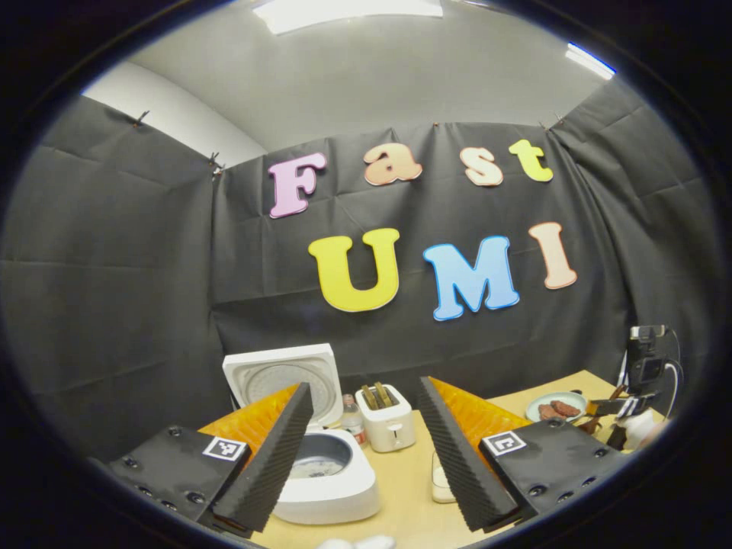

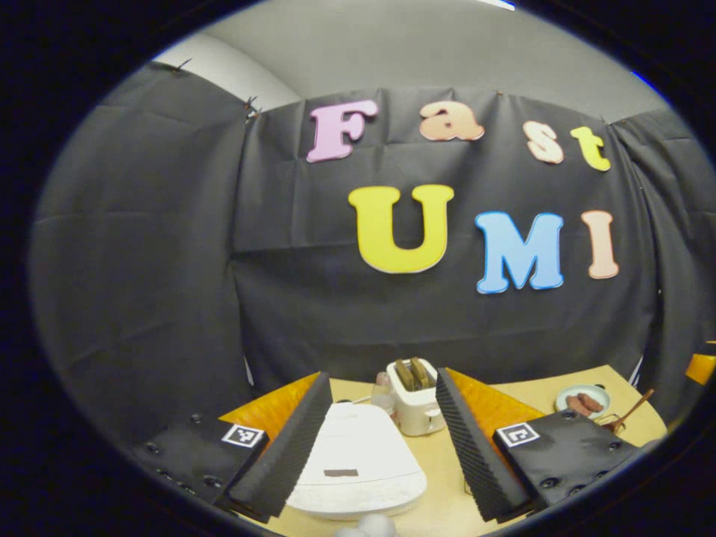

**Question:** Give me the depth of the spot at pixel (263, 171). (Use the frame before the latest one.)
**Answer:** 108.0 cm.

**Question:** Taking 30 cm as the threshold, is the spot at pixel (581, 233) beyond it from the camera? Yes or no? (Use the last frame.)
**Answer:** yes

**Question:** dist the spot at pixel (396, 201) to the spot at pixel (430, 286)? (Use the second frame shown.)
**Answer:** 34.8 cm

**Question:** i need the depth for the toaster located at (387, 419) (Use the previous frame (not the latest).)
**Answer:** The depth is 53.3 cm.

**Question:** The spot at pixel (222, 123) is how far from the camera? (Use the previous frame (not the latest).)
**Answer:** Approximately 179.8 cm.

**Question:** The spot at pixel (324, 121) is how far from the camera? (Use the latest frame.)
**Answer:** Its depth is about 83.6 cm.

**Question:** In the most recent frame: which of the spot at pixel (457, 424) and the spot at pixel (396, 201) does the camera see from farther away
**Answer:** It would be the spot at pixel (396, 201).

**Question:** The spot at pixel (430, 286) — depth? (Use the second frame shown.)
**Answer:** I'd estimate 76.8 cm.

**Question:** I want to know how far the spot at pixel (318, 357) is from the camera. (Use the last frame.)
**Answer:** Roughly 85.5 cm.

